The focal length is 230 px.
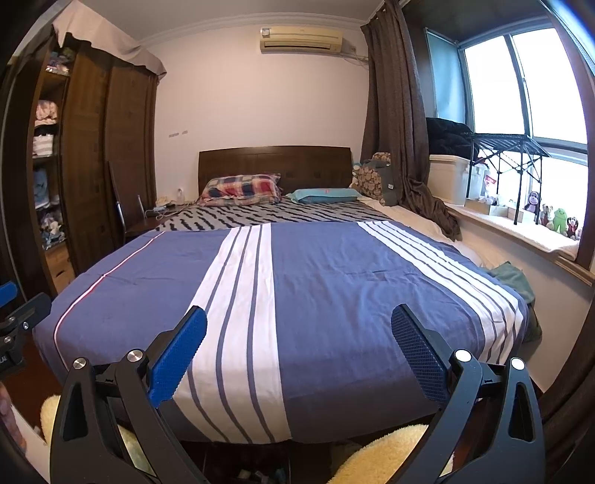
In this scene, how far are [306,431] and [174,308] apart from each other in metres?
0.398

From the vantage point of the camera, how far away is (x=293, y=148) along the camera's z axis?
2.068 metres

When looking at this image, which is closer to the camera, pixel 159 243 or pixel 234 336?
pixel 234 336

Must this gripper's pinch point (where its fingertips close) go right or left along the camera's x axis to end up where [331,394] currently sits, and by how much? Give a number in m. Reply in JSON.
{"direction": "right", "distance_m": 0.057}

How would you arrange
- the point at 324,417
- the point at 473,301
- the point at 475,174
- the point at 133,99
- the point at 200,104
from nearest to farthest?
1. the point at 324,417
2. the point at 473,301
3. the point at 475,174
4. the point at 133,99
5. the point at 200,104

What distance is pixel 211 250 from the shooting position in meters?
0.841

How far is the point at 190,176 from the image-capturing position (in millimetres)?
2102

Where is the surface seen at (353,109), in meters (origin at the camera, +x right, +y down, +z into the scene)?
(0.589, -1.402, 2.018)

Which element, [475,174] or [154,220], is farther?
[154,220]

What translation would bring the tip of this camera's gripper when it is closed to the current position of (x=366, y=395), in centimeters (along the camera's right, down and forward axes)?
(11.9, 22.1, 19.1)

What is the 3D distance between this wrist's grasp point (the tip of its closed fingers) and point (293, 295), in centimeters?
40.6

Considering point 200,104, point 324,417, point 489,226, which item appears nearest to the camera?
point 324,417

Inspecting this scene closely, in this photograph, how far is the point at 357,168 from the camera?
83.09 inches

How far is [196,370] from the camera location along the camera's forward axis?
0.321 metres

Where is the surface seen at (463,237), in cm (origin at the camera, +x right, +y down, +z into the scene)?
(96.8, -4.5, 106.6)

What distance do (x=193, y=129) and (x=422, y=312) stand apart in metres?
2.424

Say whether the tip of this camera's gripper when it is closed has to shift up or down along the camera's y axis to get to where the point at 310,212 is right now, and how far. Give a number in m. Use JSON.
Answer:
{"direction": "up", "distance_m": 0.254}

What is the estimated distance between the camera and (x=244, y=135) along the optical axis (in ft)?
6.684

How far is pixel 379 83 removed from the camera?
5.486ft

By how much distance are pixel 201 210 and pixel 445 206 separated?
5.625ft

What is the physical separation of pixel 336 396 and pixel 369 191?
1.842 m

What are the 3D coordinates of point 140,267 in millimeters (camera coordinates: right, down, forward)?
(-555, 77, 676)

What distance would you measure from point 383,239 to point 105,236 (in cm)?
194.1

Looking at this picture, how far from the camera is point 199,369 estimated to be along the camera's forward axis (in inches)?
12.69

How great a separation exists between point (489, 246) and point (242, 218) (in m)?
1.424

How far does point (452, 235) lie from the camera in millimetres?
1104
